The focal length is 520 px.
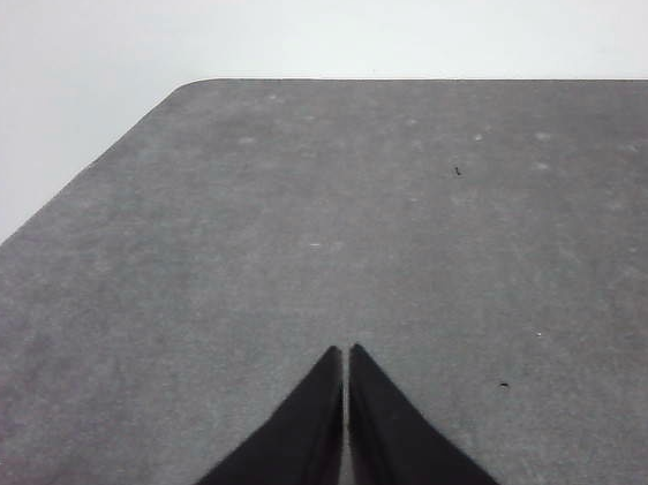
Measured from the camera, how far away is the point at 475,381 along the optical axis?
0.868 ft

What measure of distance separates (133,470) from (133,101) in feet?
2.002

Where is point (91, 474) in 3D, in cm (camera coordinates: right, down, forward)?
(-10.0, 10.0, 23.3)

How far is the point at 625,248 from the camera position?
355 mm

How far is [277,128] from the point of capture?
566mm

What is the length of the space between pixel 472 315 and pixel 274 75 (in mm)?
501

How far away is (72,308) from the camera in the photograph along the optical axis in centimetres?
32.7

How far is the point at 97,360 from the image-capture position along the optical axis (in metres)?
0.289

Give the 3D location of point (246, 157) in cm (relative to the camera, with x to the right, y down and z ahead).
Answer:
(-7.4, -8.2, 50.2)

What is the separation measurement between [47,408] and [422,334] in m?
0.195

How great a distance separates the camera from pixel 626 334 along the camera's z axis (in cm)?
28.7

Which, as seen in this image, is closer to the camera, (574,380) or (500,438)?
(500,438)

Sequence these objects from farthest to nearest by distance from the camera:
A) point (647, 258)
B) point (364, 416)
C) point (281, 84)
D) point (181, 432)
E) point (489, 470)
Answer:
point (281, 84) > point (647, 258) > point (181, 432) > point (489, 470) > point (364, 416)

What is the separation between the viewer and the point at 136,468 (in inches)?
9.22

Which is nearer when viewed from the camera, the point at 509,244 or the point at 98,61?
the point at 509,244

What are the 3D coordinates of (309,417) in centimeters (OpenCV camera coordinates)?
(-0.2, 3.0, 8.9)

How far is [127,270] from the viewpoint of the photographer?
1.171 ft

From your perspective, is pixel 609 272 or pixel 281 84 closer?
pixel 609 272

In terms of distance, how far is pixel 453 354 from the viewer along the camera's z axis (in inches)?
11.04

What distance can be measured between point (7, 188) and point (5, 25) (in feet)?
0.801

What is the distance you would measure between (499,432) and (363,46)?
0.551 metres

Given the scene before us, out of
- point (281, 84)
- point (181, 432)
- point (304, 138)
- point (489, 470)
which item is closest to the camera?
point (489, 470)
